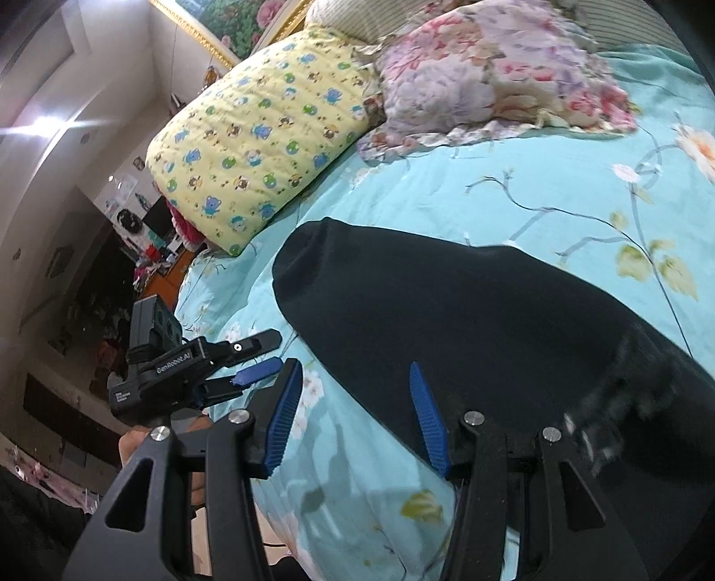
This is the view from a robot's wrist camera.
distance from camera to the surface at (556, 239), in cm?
18.2cm
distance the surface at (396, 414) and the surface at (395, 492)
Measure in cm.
5.8cm
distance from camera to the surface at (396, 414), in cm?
18.4cm
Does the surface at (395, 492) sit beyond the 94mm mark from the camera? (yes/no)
Yes
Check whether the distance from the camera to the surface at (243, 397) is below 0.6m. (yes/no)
Yes
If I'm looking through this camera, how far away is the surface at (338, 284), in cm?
28.4cm
